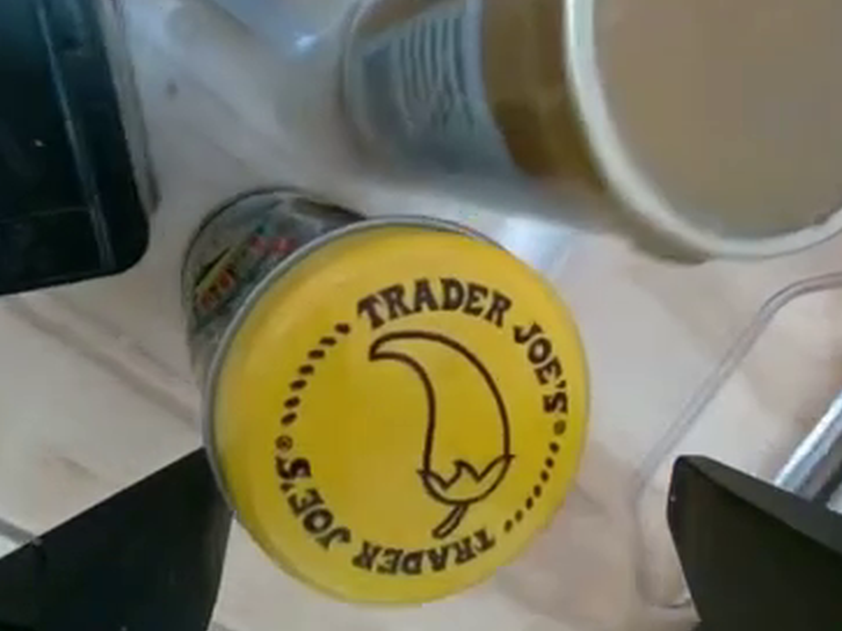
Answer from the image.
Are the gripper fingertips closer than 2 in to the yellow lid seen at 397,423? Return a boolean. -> true
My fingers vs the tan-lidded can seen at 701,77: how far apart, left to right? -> Around 26 mm to the right.
